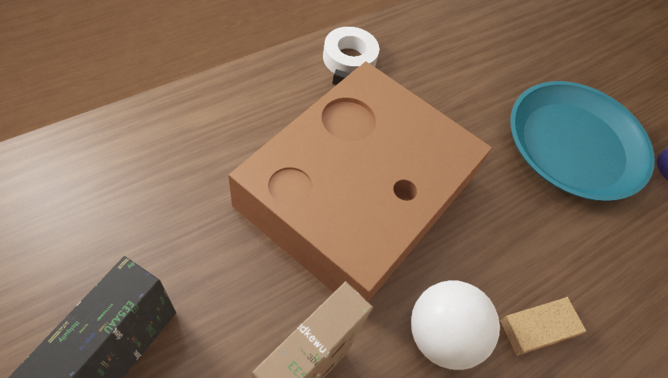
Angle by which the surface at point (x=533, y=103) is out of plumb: 55°
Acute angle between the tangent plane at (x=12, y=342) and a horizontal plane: 0°
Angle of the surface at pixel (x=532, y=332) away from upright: 90°
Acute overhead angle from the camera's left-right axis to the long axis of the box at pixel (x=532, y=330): 17°
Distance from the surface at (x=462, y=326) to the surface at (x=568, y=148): 0.27m
